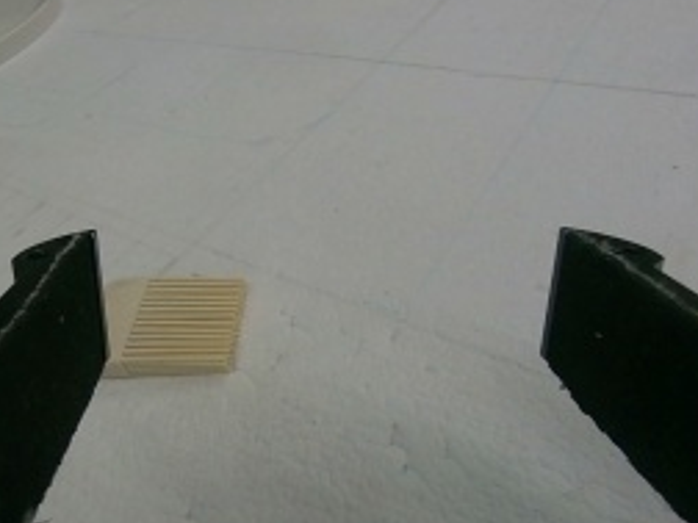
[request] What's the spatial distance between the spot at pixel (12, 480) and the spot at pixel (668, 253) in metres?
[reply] Approximately 0.155 meters
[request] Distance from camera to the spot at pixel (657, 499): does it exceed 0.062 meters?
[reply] Yep
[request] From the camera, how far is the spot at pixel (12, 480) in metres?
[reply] Approximately 0.064 meters
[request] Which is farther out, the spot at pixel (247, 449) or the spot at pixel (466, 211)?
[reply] The spot at pixel (466, 211)
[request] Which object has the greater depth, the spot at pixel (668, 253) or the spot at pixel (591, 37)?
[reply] The spot at pixel (591, 37)
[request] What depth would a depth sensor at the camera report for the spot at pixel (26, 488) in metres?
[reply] Approximately 0.067 meters
